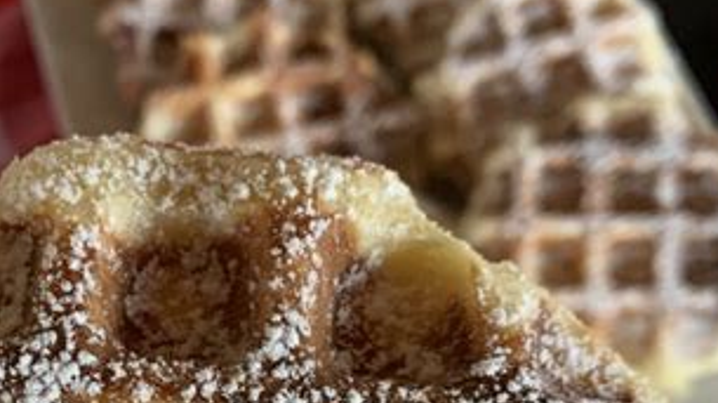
<question>Depth of the waffle at (283,95) from the viewer?
Options: 28.3in | 58.3in</question>
<answer>28.3in</answer>
